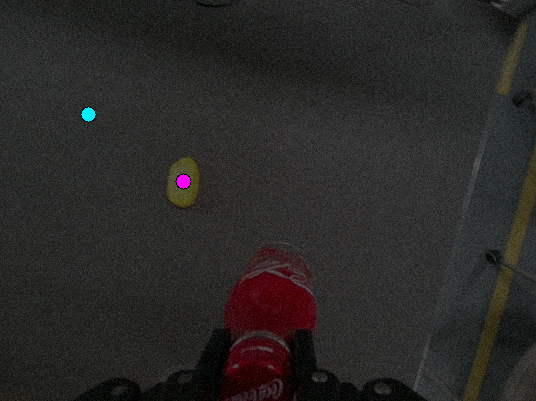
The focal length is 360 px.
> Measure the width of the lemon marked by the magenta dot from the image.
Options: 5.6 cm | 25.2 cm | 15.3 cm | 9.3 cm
5.6 cm
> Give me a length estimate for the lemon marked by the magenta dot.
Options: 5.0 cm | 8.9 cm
8.9 cm
